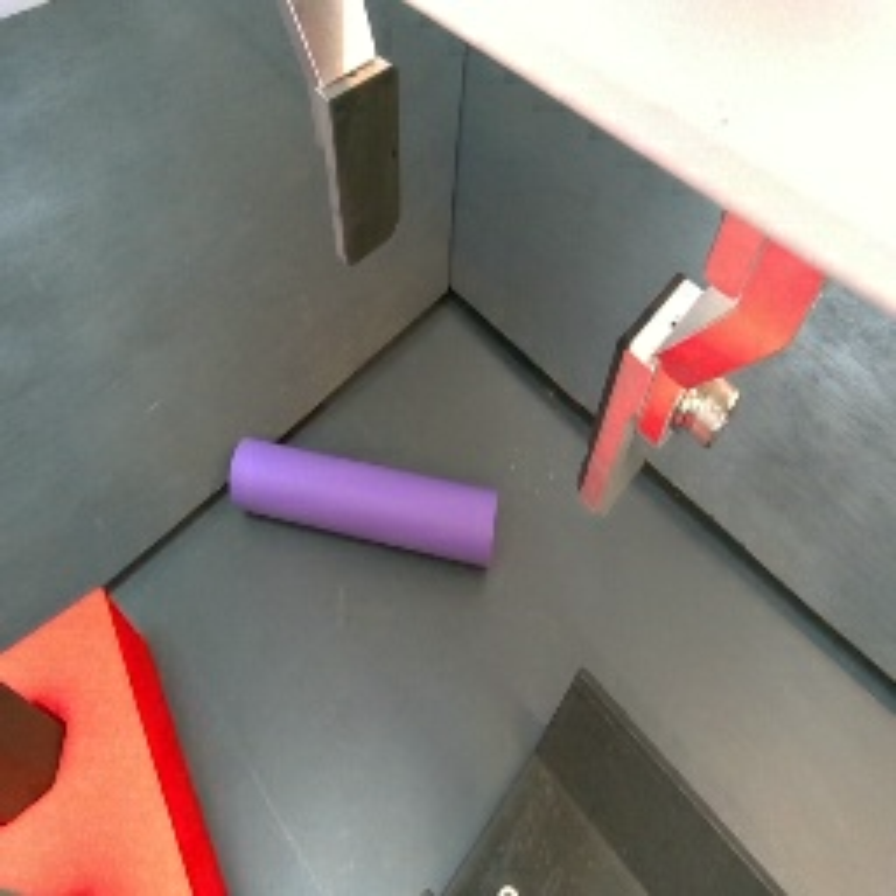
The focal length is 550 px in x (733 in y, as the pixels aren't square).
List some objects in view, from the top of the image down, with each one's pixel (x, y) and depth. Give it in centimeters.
1. purple cylinder: [274, 481], 30.6 cm
2. black plastic part: [600, 810], 24.6 cm
3. red block: [120, 817], 21.0 cm

